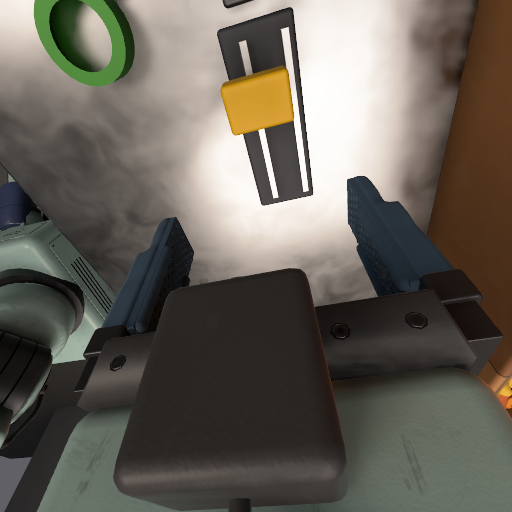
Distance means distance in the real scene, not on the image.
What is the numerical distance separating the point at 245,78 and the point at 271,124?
0.117 ft

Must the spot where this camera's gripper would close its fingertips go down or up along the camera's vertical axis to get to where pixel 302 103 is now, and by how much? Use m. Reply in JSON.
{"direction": "up", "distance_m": 0.114}

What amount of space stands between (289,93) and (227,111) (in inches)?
1.85

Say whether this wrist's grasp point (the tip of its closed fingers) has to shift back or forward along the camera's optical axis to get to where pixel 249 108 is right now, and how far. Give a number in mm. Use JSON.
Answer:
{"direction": "forward", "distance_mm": 44}

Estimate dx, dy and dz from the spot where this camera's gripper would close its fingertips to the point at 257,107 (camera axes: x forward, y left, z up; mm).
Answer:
(44, 3, 89)

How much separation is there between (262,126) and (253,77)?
0.032 metres

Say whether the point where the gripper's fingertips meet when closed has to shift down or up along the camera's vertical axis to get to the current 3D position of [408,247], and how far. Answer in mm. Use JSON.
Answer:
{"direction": "down", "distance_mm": 19}

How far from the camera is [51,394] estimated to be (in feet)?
9.162

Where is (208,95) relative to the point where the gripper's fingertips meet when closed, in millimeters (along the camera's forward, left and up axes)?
(95, 48, 128)

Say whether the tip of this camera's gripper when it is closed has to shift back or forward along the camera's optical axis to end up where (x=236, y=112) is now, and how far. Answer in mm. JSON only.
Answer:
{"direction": "forward", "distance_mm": 46}

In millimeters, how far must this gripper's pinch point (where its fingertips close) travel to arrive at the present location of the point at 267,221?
189

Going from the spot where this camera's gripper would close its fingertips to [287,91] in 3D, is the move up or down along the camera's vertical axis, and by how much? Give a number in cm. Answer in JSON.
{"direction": "up", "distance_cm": 9.7}

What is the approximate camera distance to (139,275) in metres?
0.119

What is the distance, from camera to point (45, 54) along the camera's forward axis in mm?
230

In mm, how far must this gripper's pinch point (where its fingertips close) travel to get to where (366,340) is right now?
104

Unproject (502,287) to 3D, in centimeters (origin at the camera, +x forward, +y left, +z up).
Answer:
(23.8, -21.7, -2.8)

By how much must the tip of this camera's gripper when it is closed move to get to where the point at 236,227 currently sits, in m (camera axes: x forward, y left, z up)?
(0.193, 0.029, 0.015)

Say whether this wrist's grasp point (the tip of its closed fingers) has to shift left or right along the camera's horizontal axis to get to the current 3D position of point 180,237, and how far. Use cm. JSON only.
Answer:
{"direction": "left", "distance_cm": 4.7}

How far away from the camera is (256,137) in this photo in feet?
0.850

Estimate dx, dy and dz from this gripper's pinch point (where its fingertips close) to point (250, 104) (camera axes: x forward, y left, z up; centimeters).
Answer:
(4.3, 0.8, 9.0)
